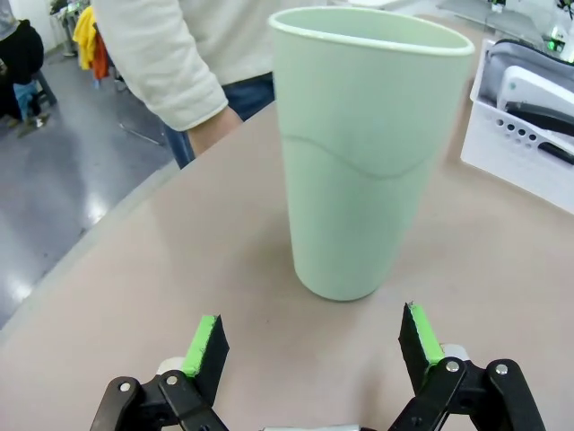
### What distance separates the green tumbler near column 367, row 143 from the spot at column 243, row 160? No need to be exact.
about 22 cm

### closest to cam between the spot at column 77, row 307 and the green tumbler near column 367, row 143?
the green tumbler near column 367, row 143

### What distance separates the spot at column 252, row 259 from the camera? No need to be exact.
about 24 cm

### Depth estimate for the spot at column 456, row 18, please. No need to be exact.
about 130 cm

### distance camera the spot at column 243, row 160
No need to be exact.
about 32 cm

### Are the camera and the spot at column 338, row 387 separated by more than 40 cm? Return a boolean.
false

